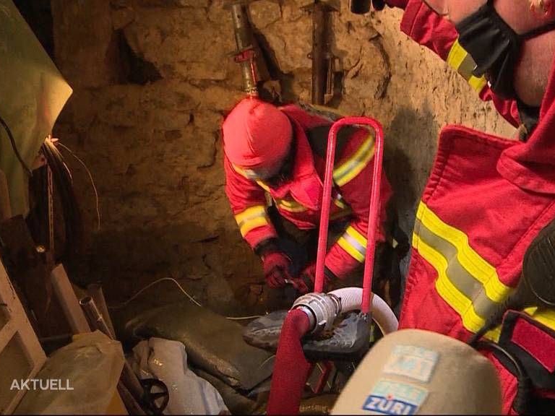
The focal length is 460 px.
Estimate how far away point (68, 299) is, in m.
1.342
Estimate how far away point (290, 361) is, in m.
0.742
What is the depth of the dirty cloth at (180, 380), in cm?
141.7
